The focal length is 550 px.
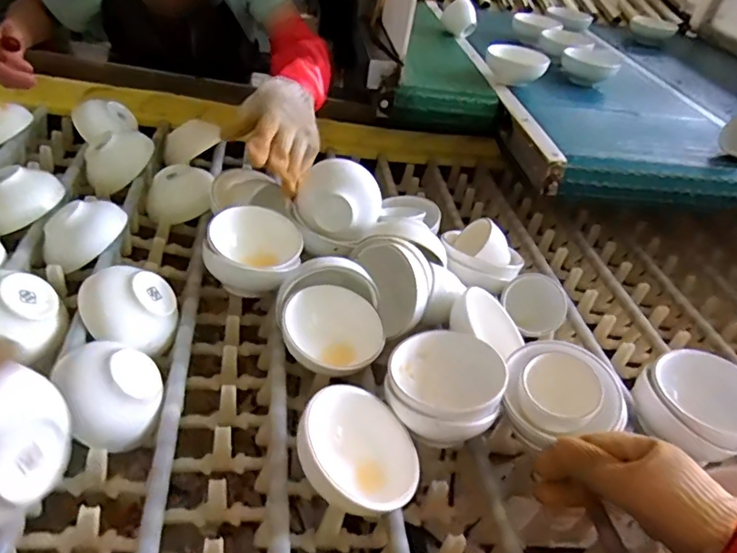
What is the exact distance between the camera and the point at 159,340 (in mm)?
606

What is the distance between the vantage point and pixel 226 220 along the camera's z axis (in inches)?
27.16

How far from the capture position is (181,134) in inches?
36.08

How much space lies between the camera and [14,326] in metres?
0.53

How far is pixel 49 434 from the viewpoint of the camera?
0.39m

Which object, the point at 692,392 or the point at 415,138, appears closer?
the point at 692,392

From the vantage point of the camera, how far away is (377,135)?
1.11 meters

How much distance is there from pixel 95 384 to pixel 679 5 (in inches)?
70.59

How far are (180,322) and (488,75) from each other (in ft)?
2.50

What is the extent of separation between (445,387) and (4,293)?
45.3cm

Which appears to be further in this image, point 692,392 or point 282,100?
point 282,100

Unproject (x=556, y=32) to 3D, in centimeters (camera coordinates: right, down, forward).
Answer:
(41.0, -53.3, 121.7)

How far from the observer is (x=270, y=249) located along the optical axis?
0.72 metres

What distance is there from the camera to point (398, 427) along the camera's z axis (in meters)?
0.53

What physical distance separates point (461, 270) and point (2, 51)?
770 millimetres

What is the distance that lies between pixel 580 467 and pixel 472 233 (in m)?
0.35

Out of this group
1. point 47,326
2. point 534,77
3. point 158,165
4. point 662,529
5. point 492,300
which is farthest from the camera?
point 534,77

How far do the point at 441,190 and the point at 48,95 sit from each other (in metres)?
0.71

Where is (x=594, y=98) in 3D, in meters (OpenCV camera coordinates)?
(0.426, -0.335, 1.050)

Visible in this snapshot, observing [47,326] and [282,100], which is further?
[282,100]

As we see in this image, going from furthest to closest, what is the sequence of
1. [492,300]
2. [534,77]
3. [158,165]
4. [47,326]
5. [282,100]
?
[534,77], [158,165], [282,100], [492,300], [47,326]

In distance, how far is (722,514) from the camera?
432mm

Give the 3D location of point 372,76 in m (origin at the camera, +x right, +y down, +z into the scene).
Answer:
(0.006, -0.342, 0.949)
